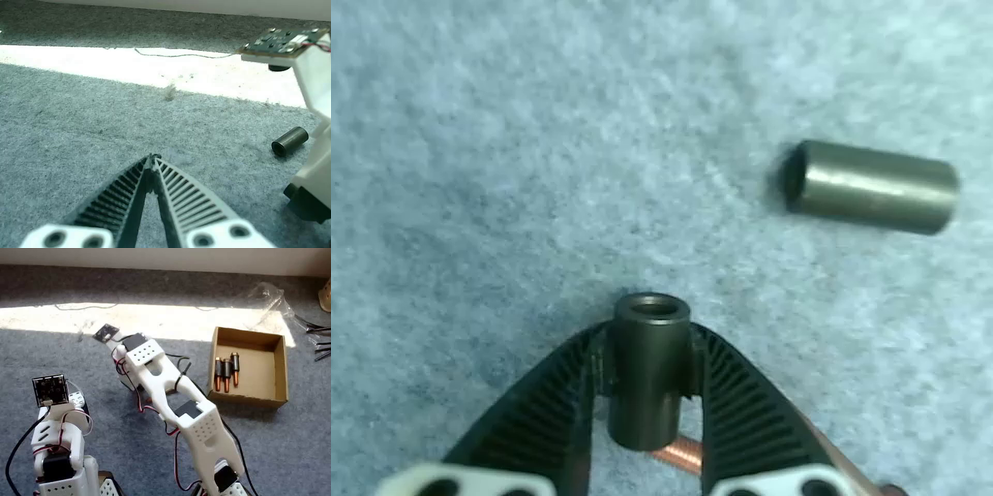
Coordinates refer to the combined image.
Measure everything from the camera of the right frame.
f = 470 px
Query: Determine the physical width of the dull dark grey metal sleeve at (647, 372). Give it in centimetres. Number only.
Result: 1.6
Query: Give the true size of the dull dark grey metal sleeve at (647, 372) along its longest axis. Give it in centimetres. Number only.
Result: 3.8
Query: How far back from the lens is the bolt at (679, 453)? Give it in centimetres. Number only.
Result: 14.0
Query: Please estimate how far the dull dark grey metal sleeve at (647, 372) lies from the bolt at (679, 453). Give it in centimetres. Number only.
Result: 4.7
